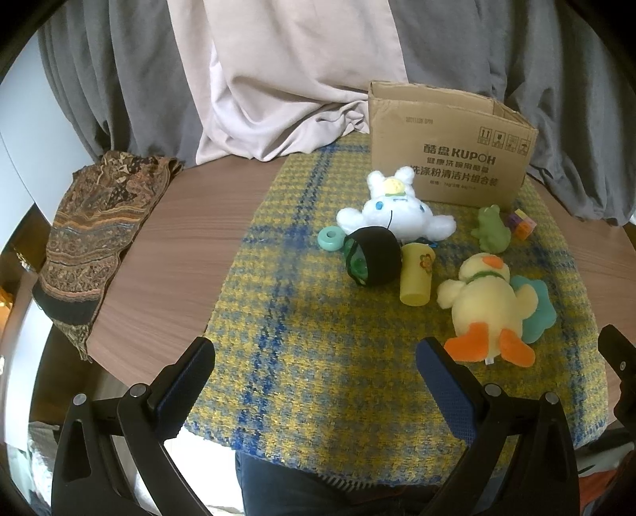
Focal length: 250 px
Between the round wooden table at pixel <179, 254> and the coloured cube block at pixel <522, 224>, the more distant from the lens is the round wooden table.
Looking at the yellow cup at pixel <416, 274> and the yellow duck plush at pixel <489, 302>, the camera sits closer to the yellow duck plush.
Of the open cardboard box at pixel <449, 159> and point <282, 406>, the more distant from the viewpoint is the open cardboard box at pixel <449, 159>.
